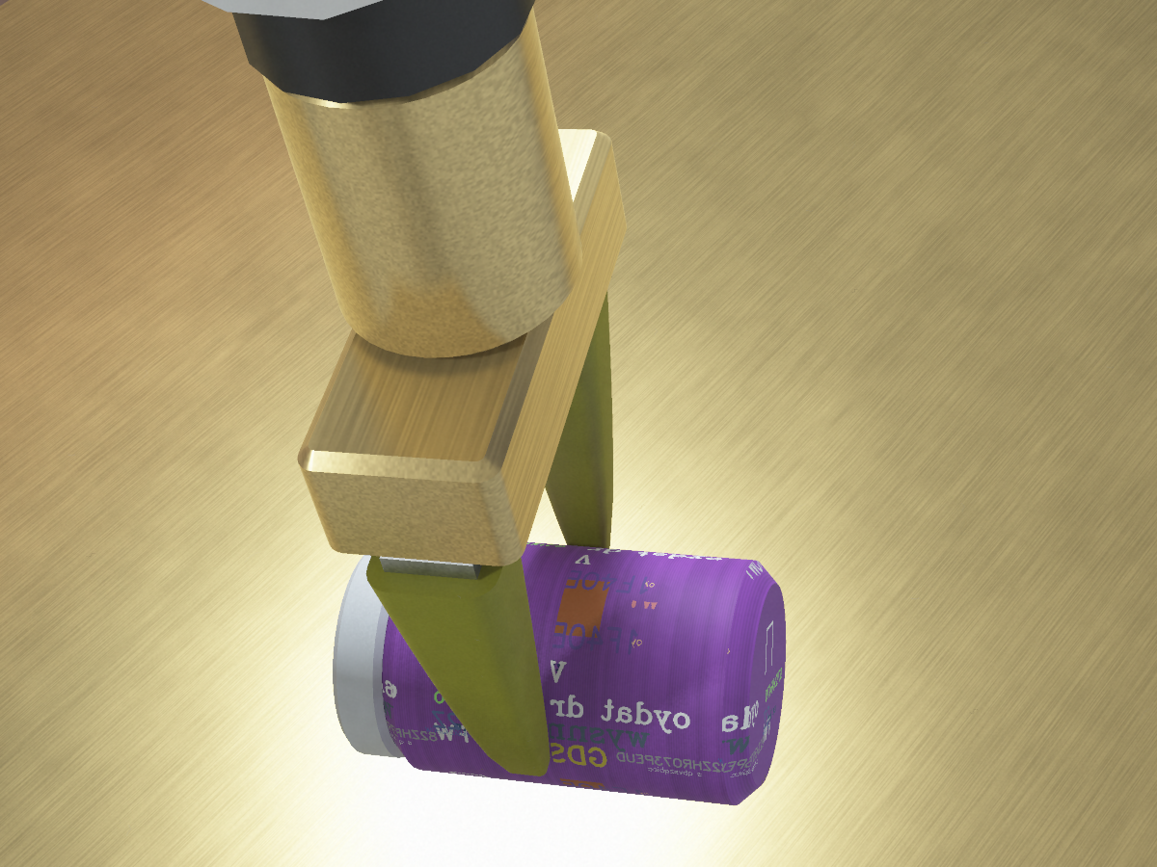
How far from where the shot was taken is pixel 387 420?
17.28 inches

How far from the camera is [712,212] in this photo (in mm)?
900

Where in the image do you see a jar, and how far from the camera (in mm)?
(613,675), 537 mm

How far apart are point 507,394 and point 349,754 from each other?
31.2cm

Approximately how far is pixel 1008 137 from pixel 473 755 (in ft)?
1.631

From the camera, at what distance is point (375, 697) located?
560 mm

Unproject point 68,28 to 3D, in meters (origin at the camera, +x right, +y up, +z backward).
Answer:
(-0.253, 0.201, -0.984)

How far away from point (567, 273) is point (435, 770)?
0.611ft

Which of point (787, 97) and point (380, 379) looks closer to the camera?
point (380, 379)

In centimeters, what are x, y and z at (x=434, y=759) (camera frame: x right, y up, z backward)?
(-4.1, -9.3, -56.5)

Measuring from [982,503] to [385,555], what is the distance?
1.299 ft

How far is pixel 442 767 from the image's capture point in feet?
1.867

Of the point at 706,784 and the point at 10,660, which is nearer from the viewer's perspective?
the point at 706,784

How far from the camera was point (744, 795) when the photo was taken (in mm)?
553

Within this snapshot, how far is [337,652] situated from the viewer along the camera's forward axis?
22.08 inches

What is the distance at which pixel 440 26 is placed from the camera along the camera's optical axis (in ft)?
1.260

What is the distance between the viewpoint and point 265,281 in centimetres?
87.1

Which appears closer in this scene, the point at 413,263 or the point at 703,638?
the point at 413,263
